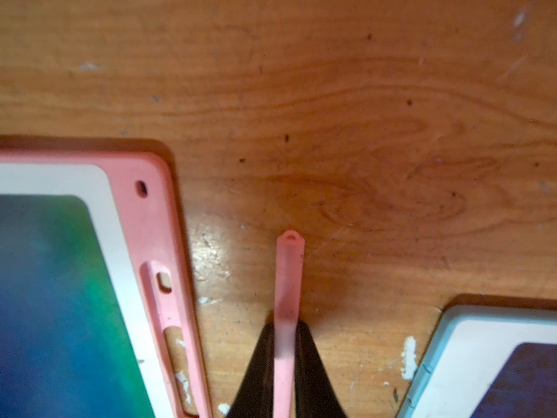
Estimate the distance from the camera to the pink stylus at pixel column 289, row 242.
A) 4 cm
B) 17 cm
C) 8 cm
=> C
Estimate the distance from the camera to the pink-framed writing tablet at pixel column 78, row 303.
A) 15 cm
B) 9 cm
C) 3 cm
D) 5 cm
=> B
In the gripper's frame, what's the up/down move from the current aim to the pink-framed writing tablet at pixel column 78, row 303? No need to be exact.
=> 2 cm up
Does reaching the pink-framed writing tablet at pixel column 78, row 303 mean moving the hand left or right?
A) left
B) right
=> A
